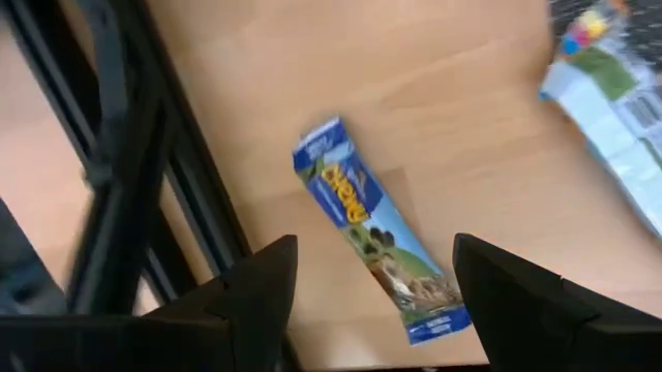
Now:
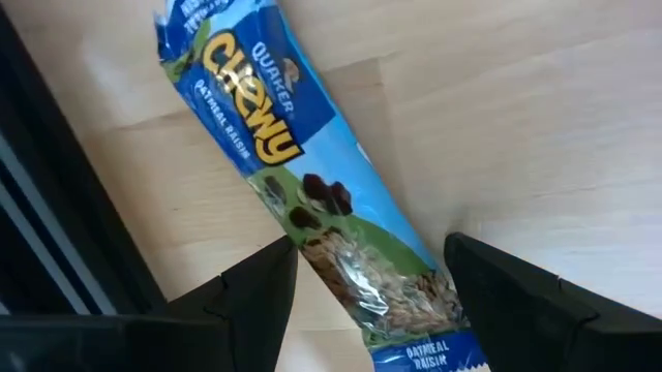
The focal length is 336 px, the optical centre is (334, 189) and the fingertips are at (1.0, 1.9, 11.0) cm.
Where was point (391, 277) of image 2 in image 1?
[416, 278]
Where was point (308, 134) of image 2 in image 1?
[372, 208]
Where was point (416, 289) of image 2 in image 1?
[430, 284]
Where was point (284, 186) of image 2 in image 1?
[360, 233]
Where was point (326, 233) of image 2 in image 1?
[381, 255]
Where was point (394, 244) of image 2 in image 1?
[417, 261]
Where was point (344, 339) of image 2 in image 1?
[386, 320]
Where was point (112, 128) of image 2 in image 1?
[255, 203]
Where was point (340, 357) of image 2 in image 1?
[384, 332]
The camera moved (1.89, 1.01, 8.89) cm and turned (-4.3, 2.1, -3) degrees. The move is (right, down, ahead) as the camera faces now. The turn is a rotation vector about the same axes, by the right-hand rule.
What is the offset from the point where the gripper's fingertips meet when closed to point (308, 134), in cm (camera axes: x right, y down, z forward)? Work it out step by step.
Match in image 1: (372, 208)
Lens distortion: small
With the camera's turn undone = (372, 208) rotated by (4.3, -2.1, 3) degrees = (359, 184)
Disparity in x = 359 - 308 = 51 px
Pixels from centre = 359 - 334 = 25 px
Depth = (focal length * move right - pixels from centre * move ahead) / disparity = (336 * 1.89 - 25 * 8.89) / 51 = (635.04 - 222.25) / 51 = 412.79 / 51 = 8.1 cm
Right of the camera = (x - centre x) * depth / focal length = (308 - 334) * 8.1 / 336 = -0.6 cm
Down from the camera = (y - centre y) * depth / focal length = (134 - 189) * 8.1 / 336 = -1.3 cm
From the fingertips = (right, down, depth) - fingertips = (-0.6, -1.3, 8.1) - (1.0, 1.9, 11.0) = (-1.6, -3.2, -2.9) cm
Between the fingers? no
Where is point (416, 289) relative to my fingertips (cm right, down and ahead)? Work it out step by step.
Match in image 1: (430, 284)
Lens distortion: small
With the camera's turn undone = (430, 284) rotated by (4.3, -2.1, 3) degrees = (411, 261)
Disparity in y = 261 - 289 = -28 px
Pixels from centre = 261 - 189 = 72 px
Depth = (focal length * move down - pixels from centre * move ahead) / disparity = (336 * 1.01 - 72 * 8.89) / (-28) = (339.36 - 640.08) / (-28) = -300.72 / (-28) = 10.7 cm
Right of the camera = (x - centre x) * depth / focal length = (416 - 334) * 10.7 / 336 = 2.6 cm
Down from the camera = (y - centre y) * depth / focal length = (289 - 189) * 10.7 / 336 = 3.2 cm
From the fingertips = (right, down, depth) - fingertips = (2.6, 3.2, 10.7) - (1.0, 1.9, 11.0) = (1.6, 1.3, -0.3) cm
Between the fingers? maybe
